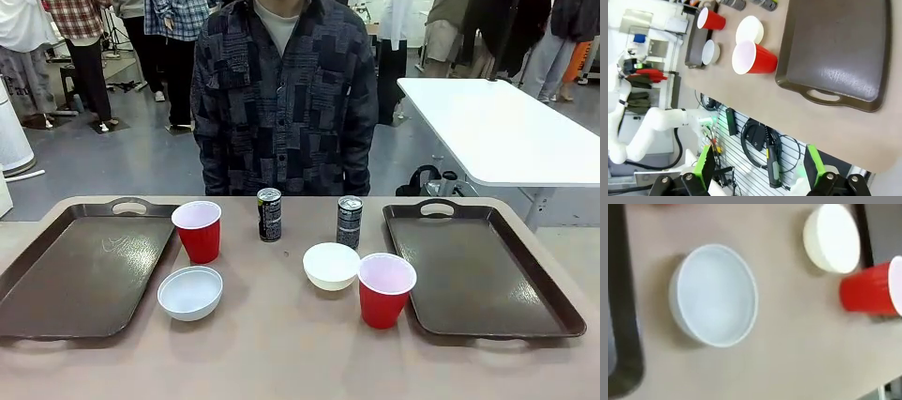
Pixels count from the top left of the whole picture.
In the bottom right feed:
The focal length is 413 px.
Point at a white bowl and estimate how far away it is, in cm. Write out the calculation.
Location: (715, 294)
Edges: (713, 244), (713, 345)
Span in the image = 345 - 244 = 101 px
Actual span ≈ 12.2 cm
Distance from the camera = focal length · actual span / span in the image = 413 · 12.2 / 101 = 49.9 cm
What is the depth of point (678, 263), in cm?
49.5
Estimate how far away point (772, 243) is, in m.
0.62
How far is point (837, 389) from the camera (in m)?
0.74
